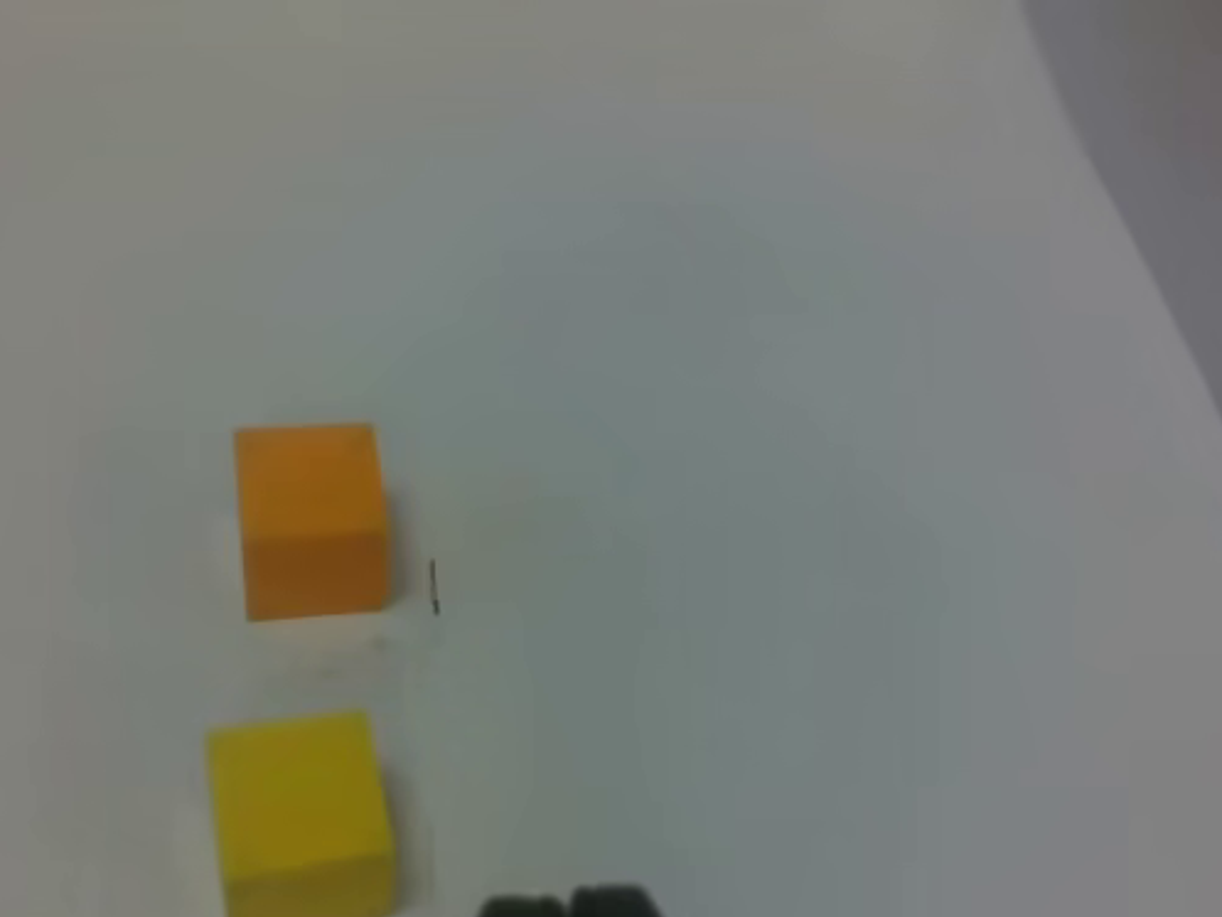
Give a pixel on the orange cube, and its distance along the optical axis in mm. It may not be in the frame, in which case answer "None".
(x=311, y=517), 416 mm
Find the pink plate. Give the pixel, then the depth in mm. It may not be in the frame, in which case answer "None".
None
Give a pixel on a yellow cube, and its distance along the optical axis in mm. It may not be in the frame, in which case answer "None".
(x=298, y=824), 361 mm
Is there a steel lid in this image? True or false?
false
